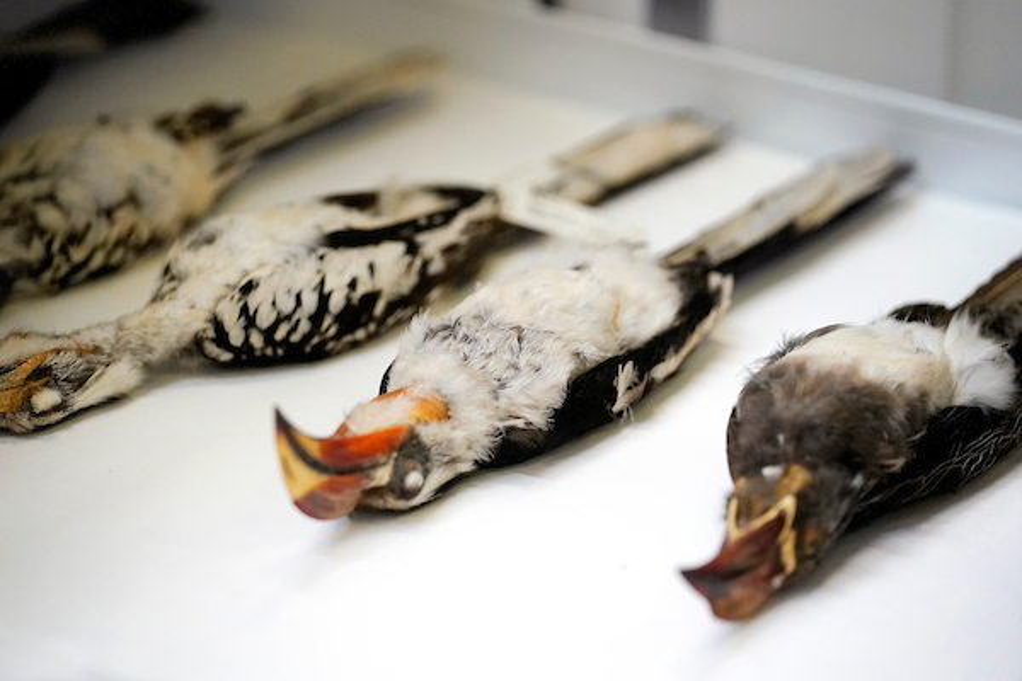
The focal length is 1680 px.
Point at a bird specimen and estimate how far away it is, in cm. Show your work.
Position in the image: (549, 354)
Endpoints: (293, 497), (901, 165)
Span in the image = √((901 - 293)² + (497 - 165)²) = 693 px
Real span ≈ 34.0 cm
Distance = focal length × real span / span in the image = 1680 × 34.0 / 693 = 82.4 cm
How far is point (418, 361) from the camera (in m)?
0.82
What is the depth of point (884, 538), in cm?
76.2
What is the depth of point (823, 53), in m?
1.05
